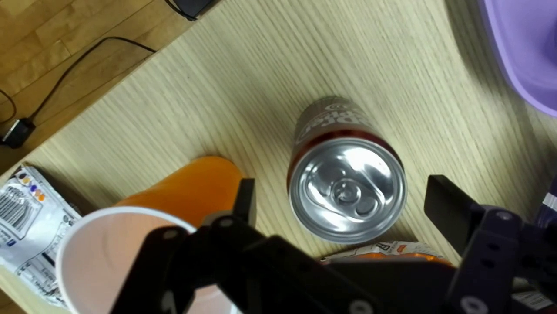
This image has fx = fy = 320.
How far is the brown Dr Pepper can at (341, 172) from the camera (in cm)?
14.7
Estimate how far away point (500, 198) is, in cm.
25.0
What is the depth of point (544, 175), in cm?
24.1
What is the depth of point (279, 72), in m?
0.234
